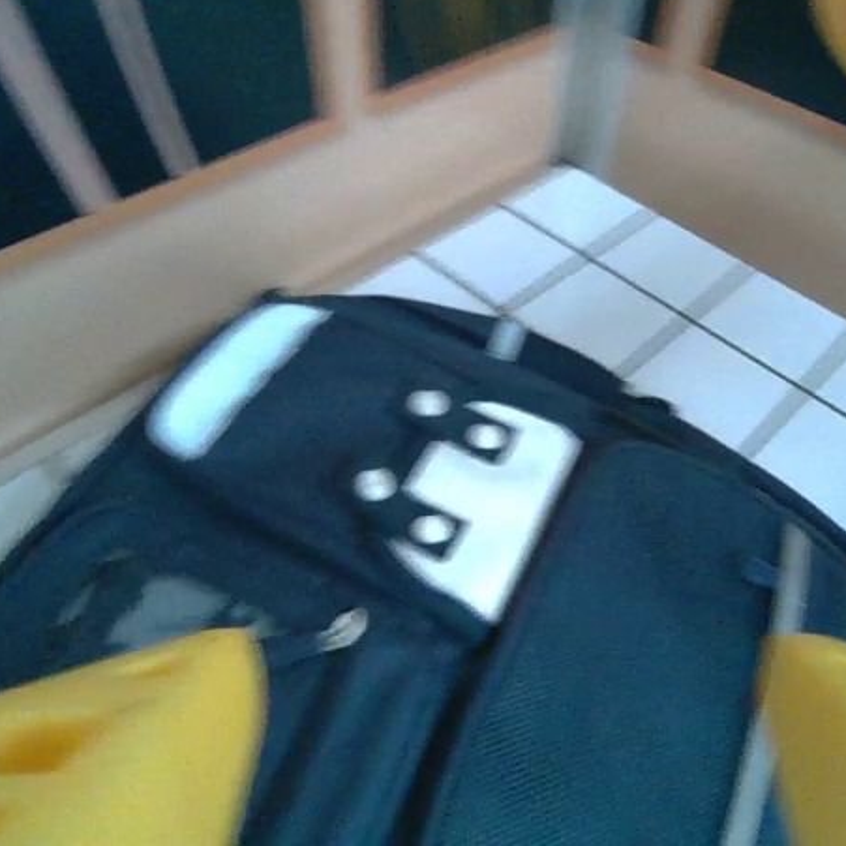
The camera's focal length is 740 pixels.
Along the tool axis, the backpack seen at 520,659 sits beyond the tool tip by 16 cm.
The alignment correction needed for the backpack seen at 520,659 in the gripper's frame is 1 cm right and 16 cm down.
